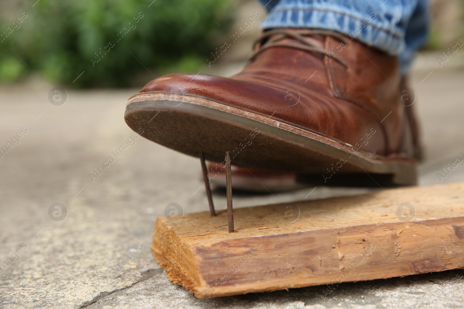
**How much distance lies between the rolled denim cuff at 340,23 and the boot sole at 256,141, point to point? Reply in plain English.**
My estimate is 19 cm.

**How far does the boot sole at 256,141 lie from the point of view of this shot? Reply in plain English.**
Roughly 53 cm.

**Relative to the camera, is the spot at 215,109 farther off than the rolled denim cuff at 340,23? (Y/N)**
N

